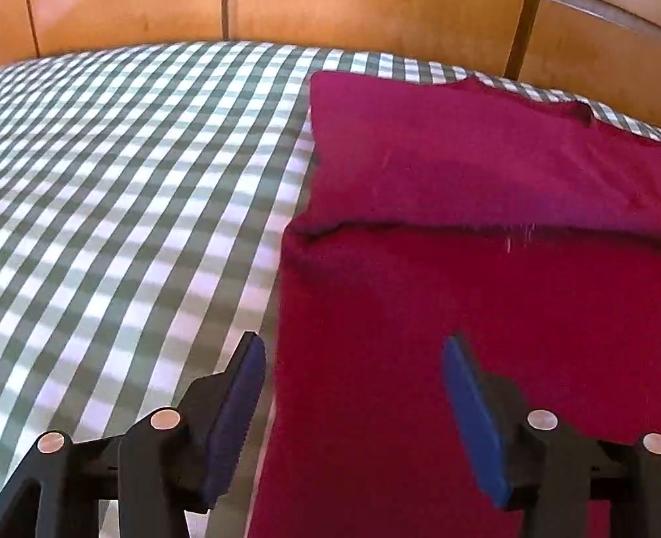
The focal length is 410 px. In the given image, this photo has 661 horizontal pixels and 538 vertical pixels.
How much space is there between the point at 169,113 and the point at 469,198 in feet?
0.85

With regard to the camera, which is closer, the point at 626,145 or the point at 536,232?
the point at 536,232

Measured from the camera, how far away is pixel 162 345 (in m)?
0.18

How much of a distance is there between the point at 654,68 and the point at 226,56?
566mm

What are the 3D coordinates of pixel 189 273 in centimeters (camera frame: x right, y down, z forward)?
(-7.6, 0.3, 20.8)

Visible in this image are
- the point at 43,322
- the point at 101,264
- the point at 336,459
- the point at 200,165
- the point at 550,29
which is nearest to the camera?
the point at 336,459

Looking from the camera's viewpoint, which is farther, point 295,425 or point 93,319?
point 93,319

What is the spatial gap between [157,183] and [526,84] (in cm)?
40.9

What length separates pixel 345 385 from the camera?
169 mm

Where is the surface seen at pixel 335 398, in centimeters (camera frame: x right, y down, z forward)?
(0.2, 5.5, 16.5)

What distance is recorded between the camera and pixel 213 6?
0.42 metres

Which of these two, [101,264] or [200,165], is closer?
[101,264]

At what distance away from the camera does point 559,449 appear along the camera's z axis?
2.52 inches

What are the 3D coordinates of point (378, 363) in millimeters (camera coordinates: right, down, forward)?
(21, 42, 176)

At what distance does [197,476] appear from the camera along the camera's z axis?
0.07 metres

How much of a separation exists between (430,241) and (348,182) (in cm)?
6.3

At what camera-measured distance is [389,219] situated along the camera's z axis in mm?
226

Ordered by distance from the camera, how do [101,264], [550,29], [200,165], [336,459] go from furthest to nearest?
1. [550,29]
2. [200,165]
3. [101,264]
4. [336,459]

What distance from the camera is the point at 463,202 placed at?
23.1cm

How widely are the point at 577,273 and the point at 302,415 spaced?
0.18 m

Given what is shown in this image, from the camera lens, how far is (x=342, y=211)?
23.0cm

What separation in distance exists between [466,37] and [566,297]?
0.37m

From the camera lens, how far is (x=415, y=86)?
1.018 ft
